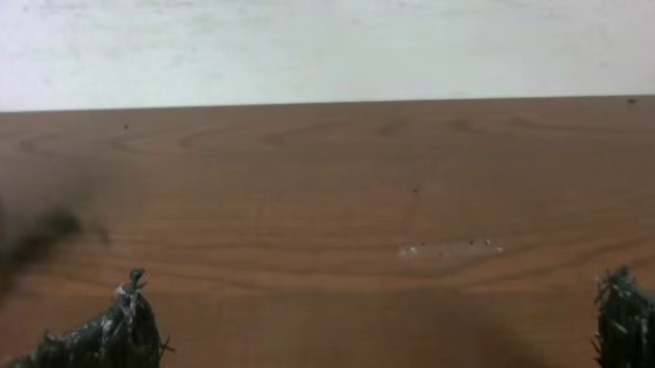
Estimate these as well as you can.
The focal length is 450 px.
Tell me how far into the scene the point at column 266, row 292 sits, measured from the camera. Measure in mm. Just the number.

335

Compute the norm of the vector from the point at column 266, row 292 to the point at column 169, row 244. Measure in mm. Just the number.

110

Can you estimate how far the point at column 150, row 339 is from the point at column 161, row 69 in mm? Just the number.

569

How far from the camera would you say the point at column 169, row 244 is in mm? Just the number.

393

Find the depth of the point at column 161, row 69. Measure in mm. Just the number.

605

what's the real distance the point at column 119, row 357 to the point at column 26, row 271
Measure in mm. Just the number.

360

